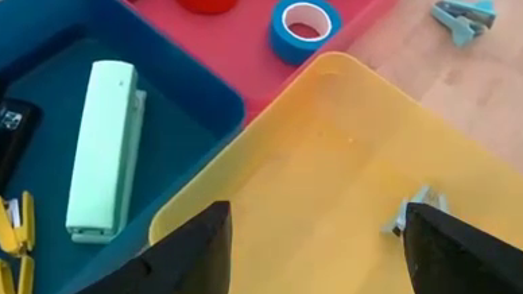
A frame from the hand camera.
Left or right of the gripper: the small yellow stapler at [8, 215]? That's left.
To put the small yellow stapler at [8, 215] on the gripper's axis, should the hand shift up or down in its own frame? Move down.
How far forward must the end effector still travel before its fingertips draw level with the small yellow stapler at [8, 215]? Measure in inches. I'd say 5.7 inches.
